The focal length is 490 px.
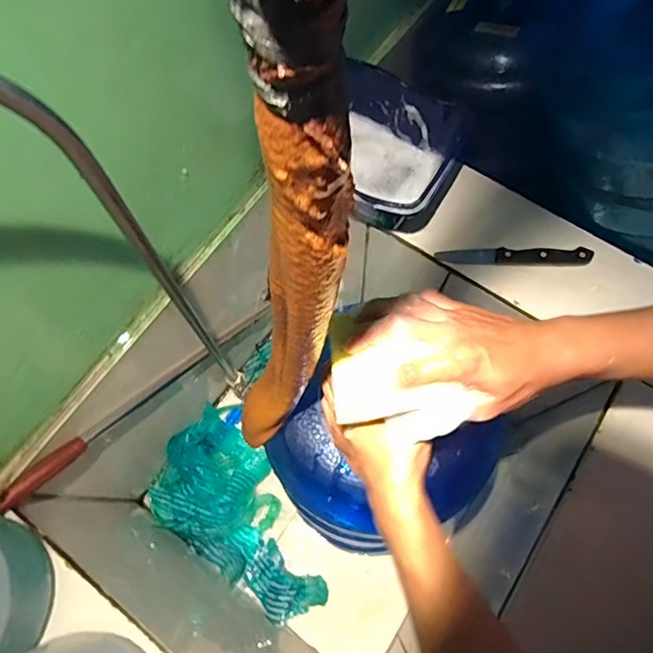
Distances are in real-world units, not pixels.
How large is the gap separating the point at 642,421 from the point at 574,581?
195 mm

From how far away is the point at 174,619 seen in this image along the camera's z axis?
74.8cm

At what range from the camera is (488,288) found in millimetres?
577

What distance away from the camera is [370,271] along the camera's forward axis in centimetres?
107.6

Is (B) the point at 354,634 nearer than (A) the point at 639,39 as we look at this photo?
No

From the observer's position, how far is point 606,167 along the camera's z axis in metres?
0.523

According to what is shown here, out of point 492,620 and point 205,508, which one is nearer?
point 492,620

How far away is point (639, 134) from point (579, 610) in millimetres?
494

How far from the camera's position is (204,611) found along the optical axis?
78.0cm

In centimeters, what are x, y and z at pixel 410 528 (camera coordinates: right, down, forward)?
(6.7, 16.0, 39.2)

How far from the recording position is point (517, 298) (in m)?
0.570

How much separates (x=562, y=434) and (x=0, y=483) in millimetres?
655

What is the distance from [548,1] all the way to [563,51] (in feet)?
0.208

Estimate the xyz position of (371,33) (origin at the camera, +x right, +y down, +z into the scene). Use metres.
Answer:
(0.070, -0.457, 0.769)

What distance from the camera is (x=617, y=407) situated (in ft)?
1.720

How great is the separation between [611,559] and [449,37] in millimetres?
677

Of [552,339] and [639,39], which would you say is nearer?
[552,339]

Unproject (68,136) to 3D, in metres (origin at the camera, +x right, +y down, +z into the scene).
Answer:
(-0.130, -0.096, 0.248)

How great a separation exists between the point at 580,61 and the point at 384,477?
498mm

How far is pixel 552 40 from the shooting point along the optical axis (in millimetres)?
605

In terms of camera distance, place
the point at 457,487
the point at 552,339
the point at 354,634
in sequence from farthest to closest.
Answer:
the point at 354,634 > the point at 457,487 > the point at 552,339

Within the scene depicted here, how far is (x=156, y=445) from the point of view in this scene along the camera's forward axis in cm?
84.0

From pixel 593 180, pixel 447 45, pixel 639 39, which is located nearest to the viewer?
pixel 639 39
